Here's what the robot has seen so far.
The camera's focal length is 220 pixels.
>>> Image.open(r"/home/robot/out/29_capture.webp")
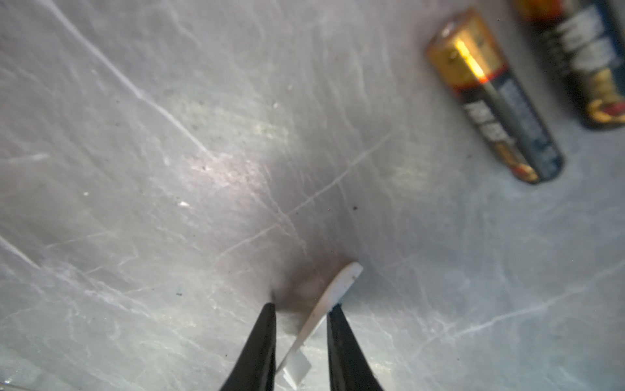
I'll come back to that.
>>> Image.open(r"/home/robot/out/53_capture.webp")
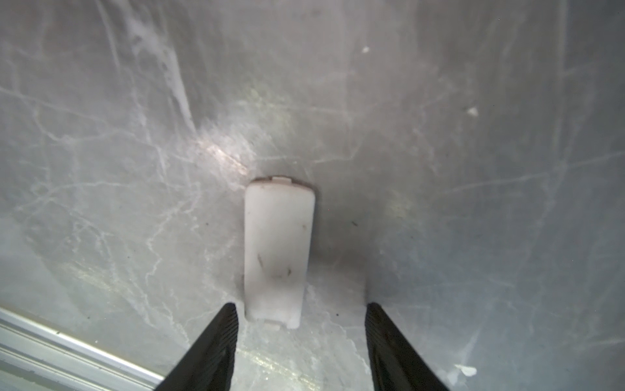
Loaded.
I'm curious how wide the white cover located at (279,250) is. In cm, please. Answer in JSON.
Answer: {"result_cm": 2.5}
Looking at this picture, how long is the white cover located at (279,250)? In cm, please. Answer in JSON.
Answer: {"result_cm": 6.0}
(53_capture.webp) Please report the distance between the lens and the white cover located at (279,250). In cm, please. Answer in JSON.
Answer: {"result_cm": 8.3}
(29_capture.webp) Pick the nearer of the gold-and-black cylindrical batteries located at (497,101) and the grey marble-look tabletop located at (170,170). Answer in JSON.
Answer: {"result": "gold-and-black cylindrical batteries"}
